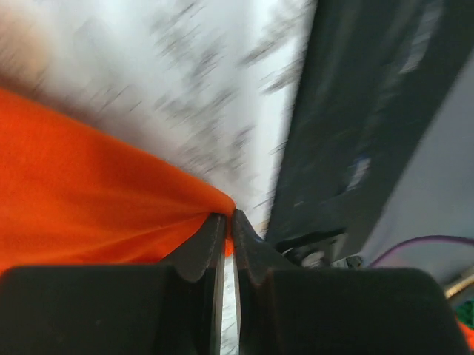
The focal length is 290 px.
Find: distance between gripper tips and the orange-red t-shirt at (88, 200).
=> 6.6 centimetres from the fingertips.
